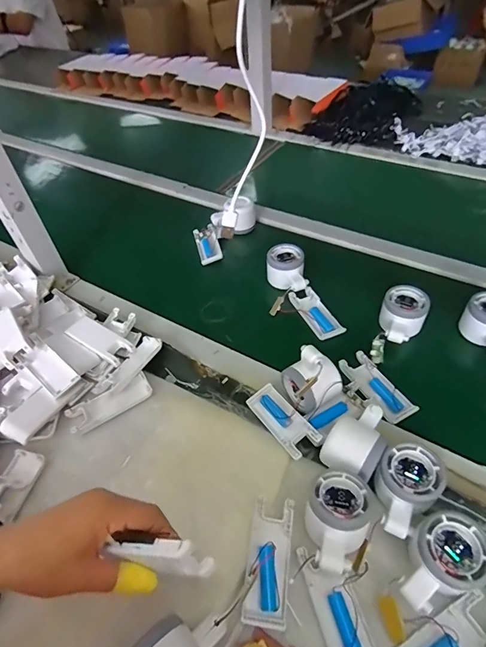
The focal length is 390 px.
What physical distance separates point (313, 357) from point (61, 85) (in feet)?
4.949

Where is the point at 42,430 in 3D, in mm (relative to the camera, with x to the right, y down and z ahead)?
(-240, 128, 468)

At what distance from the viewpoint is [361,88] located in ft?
3.736

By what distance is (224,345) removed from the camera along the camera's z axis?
562 mm

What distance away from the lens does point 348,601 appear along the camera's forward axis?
336mm

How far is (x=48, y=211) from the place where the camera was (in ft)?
2.804

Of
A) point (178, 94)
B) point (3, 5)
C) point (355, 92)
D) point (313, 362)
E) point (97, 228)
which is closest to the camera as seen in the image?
point (313, 362)

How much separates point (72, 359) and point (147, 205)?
0.449 metres

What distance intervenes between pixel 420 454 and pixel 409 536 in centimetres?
7.6

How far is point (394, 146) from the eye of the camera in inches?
37.23

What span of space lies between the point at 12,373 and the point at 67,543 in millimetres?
296

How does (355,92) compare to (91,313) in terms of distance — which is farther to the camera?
(355,92)

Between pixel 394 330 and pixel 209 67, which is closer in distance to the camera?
pixel 394 330

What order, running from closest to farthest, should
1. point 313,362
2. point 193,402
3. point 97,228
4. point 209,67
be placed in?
point 313,362 < point 193,402 < point 97,228 < point 209,67

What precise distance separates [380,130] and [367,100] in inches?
6.25

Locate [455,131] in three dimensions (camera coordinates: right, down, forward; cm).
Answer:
(47.8, -43.2, 87.9)

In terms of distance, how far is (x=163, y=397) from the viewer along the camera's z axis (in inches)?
19.54

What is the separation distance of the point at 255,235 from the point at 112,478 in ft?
1.666

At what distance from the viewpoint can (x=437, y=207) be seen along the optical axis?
808 mm

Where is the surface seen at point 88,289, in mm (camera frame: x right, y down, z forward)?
(-261, -58, 662)

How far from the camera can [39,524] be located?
0.284 meters

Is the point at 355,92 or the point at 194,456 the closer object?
the point at 194,456

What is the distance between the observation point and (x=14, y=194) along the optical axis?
0.560 meters
